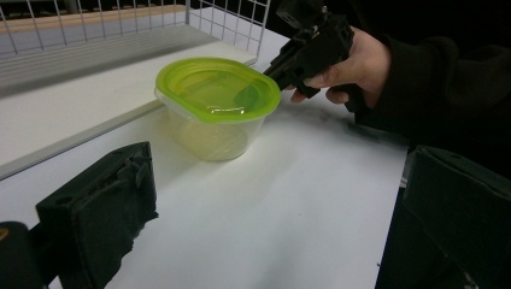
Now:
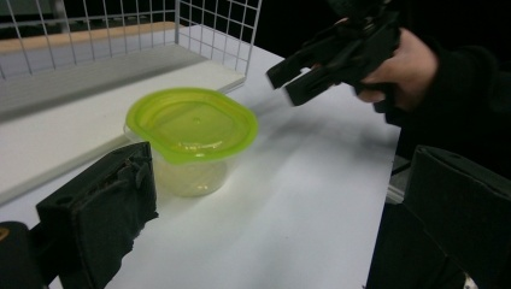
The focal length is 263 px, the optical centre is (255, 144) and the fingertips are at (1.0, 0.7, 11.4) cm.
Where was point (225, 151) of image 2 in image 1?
[250, 114]
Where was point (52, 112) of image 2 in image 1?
[64, 86]
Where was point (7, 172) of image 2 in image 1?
[25, 139]
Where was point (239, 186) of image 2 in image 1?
[258, 156]
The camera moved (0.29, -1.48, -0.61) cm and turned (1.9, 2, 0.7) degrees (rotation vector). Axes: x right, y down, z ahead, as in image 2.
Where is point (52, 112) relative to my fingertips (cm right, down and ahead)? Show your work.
In image 1: (64, 86)
Lens distortion: small
Without the rotation = (64, 86) rotated by (-1.9, -2, -0.7) degrees = (50, 96)
Disparity in y = 96 - 112 = -16 px
Pixels from centre = 96 - 144 = -48 px
Depth = (focal length · move down - pixels from centre · move ahead) / disparity = (263 · (-1.48) - (-48) · (-0.61)) / (-16) = (-389.24 - 29.28) / (-16) = -418.52 / (-16) = 26.2 cm
Right of the camera ≈ -20.6 cm
Down from the camera ≈ -3.2 cm
Offset = (right, down, depth) - fingertips = (-20.6, -3.2, 26.2) - (1.0, 0.7, 11.4) = (-21.6, -3.9, 14.8) cm
If I closed now, would that point be between the fingertips? no
